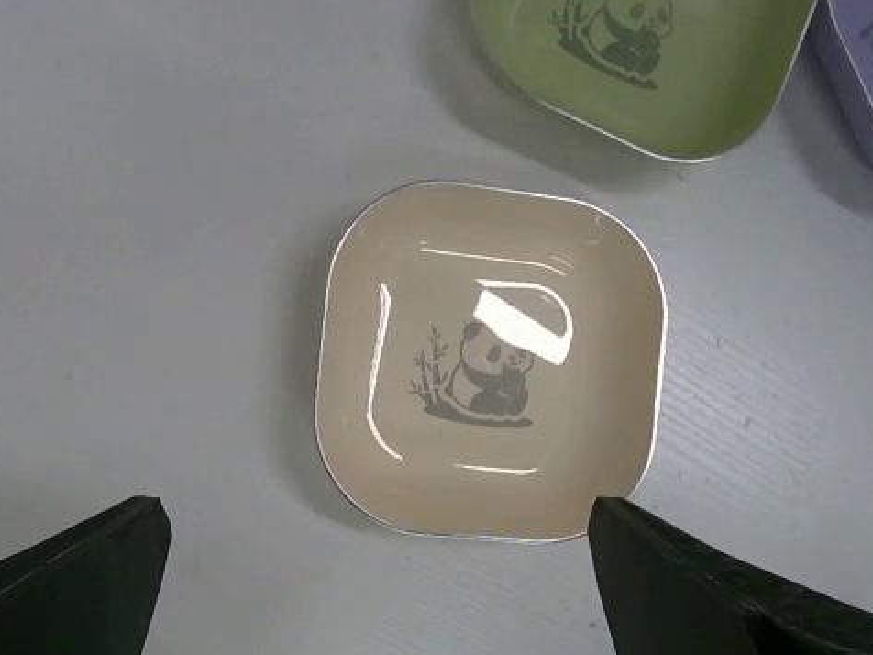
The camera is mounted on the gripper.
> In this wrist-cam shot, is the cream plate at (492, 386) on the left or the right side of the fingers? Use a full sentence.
Relative to the end effector, the cream plate at (492, 386) falls on the right.
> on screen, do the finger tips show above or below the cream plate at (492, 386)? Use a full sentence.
In the image, the finger tips are below the cream plate at (492, 386).
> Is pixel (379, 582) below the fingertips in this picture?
Yes.
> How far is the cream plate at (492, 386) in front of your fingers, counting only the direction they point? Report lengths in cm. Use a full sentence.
Only counting the approach direction, the cream plate at (492, 386) is forward of the fingertip plane by 14.0 centimetres.
